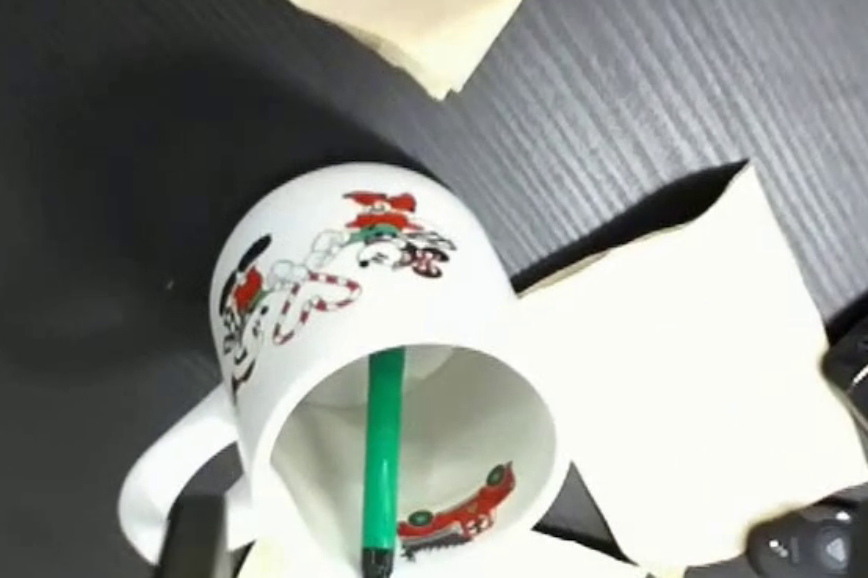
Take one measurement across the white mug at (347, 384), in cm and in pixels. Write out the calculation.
Real span ≈ 12.4 cm
Edges: (340, 561), (356, 163)
Span in the image = √((356 - 340)² + (561 - 163)²) = 398 px
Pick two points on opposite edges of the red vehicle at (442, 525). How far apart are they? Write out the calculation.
Real span ≈ 3.9 cm
Edges: (401, 549), (514, 485)
Span in the image = √((514 - 401)² + (549 - 485)²) = 130 px
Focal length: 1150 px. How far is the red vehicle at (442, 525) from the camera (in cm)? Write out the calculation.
Distance from the camera = focal length × real span / span in the image = 1150 × 3.9 / 130 = 34.5 cm
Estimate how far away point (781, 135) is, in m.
0.394
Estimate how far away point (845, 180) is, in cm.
40.8
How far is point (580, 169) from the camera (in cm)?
39.2
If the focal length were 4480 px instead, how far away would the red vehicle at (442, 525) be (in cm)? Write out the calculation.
Distance from the camera = focal length × real span / span in the image = 4480 × 3.9 / 130 = 134.4 cm
